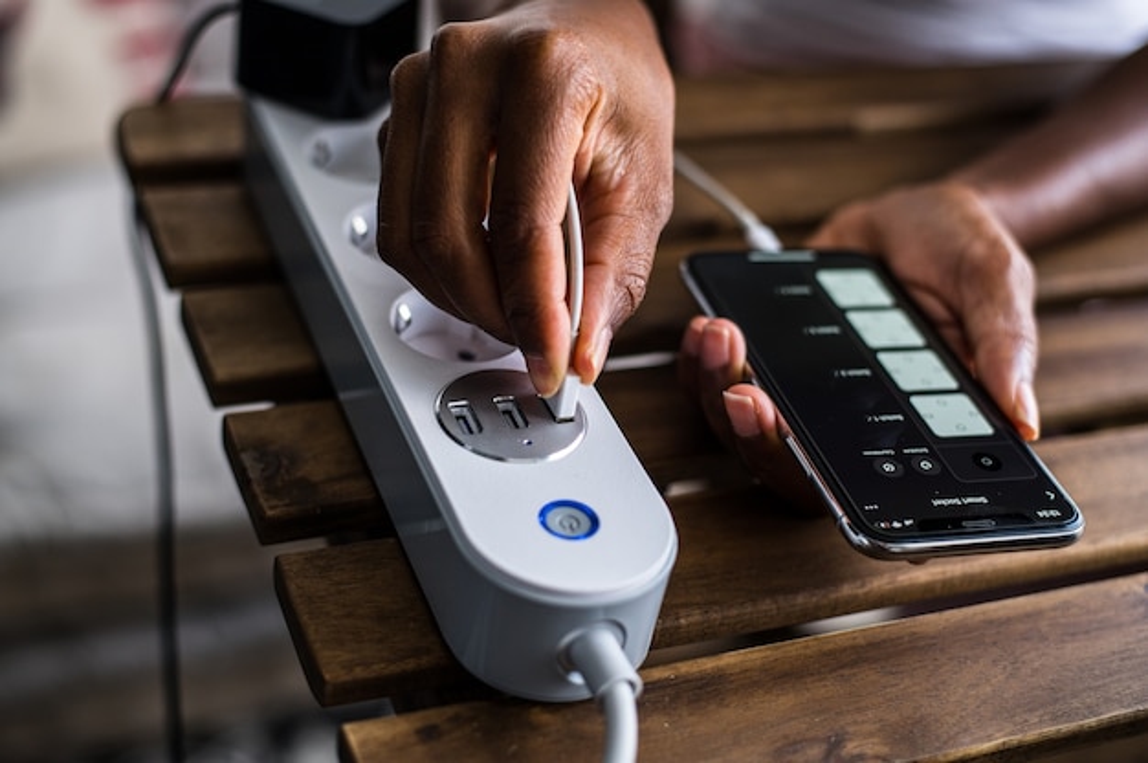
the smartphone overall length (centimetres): 14.9
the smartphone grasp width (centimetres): 6.2
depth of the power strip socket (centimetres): 61.3
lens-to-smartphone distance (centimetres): 67.5
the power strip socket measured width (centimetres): 7.0
